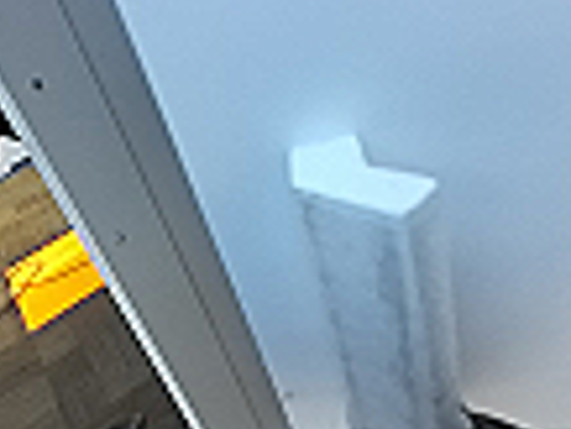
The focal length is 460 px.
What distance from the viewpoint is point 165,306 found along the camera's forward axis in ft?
1.467

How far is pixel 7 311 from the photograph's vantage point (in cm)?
185.9

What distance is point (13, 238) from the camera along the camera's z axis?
2.402m

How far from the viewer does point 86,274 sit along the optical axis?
194.1 cm

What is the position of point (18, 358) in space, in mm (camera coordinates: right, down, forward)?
(-1016, 552, 1608)

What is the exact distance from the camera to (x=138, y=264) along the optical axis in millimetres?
418

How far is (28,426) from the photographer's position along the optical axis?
1.349 meters

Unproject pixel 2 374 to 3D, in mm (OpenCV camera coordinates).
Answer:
(-1046, 595, 1554)

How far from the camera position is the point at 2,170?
201.9 centimetres

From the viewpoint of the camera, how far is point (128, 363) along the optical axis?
1481mm

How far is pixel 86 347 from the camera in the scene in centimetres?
158.3
